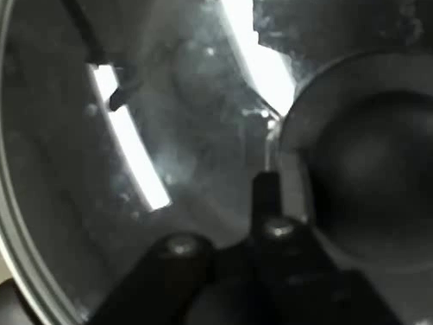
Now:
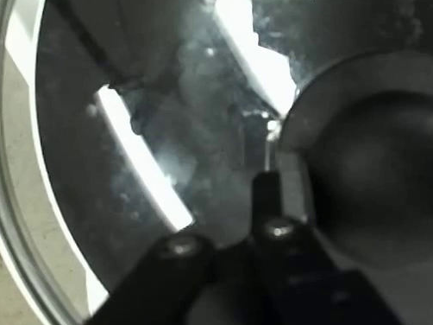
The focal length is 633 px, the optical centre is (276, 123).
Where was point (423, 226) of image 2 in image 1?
moved
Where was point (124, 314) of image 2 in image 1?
on the gripper
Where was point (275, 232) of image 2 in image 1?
on the gripper
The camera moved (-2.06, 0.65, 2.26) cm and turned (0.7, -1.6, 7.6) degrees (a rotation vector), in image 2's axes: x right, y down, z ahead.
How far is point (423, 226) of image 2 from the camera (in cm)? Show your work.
Same point in image 1: it moved, so can't triangulate
Estimated depth ≈ 16.1 cm
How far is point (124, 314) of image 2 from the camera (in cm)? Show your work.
Same point in image 1: it moves with the camera, so can't triangulate
Estimated depth ≈ 10.0 cm
